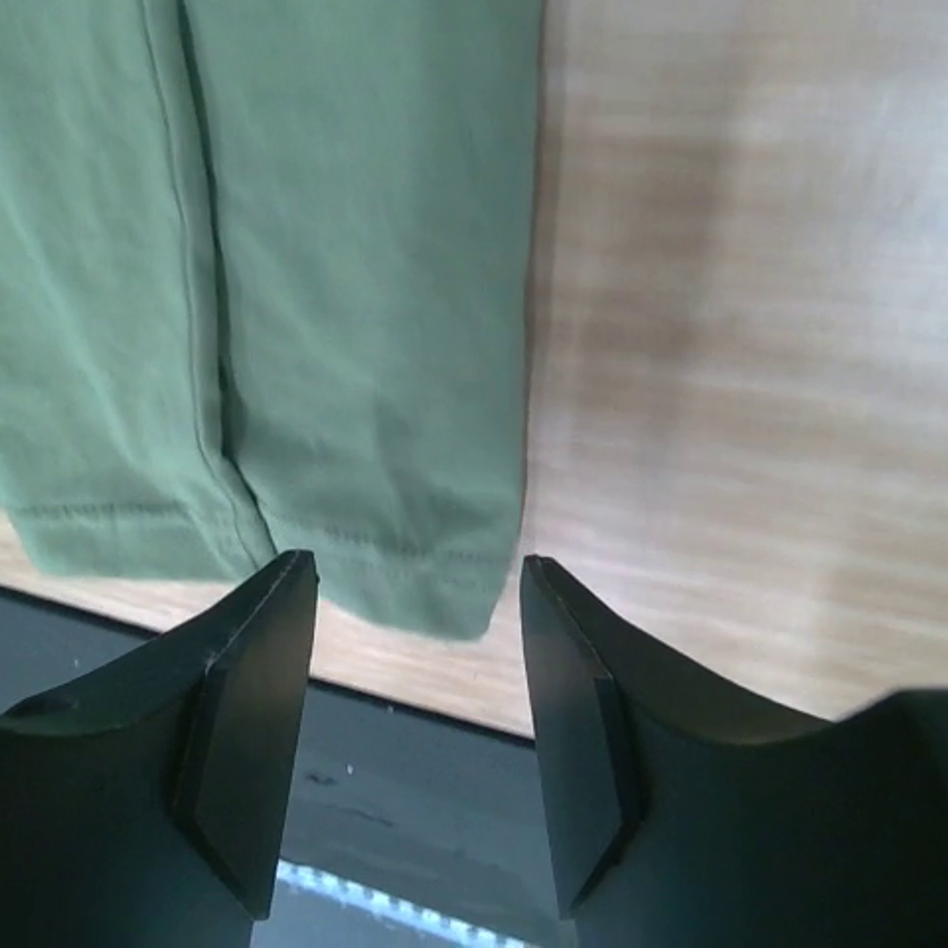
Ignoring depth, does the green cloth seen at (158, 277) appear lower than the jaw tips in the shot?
no
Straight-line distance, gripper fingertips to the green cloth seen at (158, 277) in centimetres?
9.2 cm
